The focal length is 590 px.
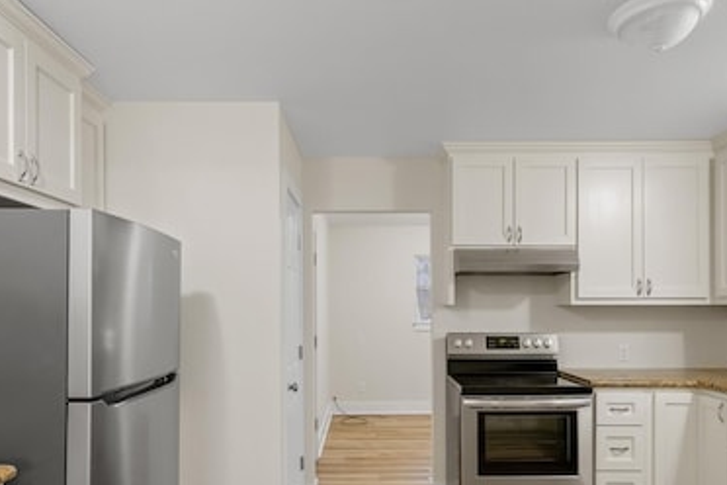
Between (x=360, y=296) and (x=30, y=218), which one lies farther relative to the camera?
(x=360, y=296)

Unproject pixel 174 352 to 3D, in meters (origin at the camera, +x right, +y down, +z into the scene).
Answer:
(-0.74, 0.44, 2.29)

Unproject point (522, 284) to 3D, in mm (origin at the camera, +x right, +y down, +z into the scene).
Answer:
(1073, 294, 3963)

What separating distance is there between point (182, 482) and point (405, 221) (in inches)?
189

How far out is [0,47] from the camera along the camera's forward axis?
78.7 inches

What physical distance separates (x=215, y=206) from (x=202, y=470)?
129 cm

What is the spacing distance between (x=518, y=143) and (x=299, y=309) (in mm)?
1714

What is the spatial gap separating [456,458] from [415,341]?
3.72 m

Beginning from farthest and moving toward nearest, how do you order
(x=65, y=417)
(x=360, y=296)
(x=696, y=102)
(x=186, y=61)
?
(x=360, y=296)
(x=696, y=102)
(x=186, y=61)
(x=65, y=417)

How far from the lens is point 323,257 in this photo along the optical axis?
6.89 m

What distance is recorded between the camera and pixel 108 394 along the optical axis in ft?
5.56

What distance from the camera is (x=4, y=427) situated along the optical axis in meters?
1.58

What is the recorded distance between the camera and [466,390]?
3.28 metres

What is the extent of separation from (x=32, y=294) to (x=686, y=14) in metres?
2.19

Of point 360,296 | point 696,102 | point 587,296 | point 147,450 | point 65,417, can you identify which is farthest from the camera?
point 360,296

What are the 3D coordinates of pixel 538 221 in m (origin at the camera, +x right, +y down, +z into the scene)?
(1.09, -0.11, 3.71)

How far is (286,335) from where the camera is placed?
308 centimetres

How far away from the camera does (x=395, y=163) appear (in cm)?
407

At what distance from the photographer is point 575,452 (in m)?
3.19

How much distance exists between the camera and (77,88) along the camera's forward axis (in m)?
2.50

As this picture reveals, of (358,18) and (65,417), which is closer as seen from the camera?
(65,417)

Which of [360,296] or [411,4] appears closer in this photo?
[411,4]

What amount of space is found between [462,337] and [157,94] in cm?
227
